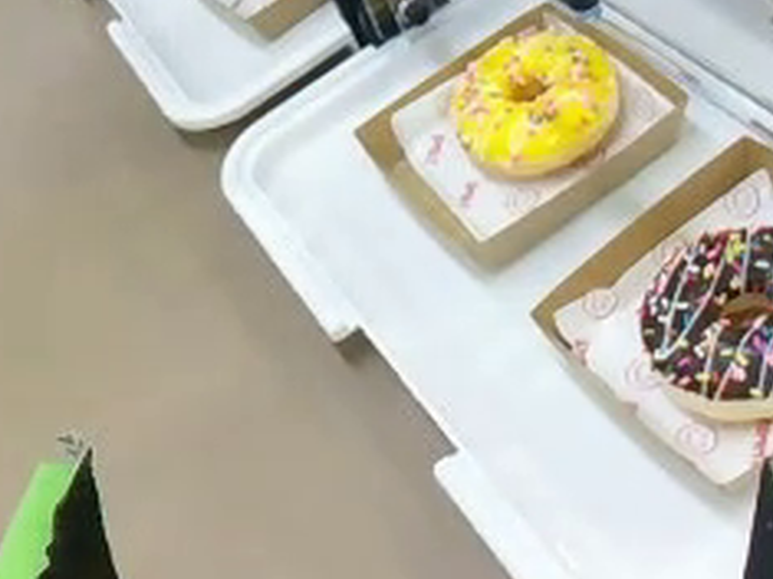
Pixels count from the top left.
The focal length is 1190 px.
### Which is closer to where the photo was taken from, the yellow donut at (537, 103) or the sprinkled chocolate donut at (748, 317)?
The sprinkled chocolate donut

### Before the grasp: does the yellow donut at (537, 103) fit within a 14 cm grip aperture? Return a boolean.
True

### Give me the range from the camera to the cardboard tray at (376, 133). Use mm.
Around 672 mm

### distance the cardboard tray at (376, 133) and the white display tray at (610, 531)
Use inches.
Around 10.9 in

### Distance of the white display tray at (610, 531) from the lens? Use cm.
Around 47.8 cm

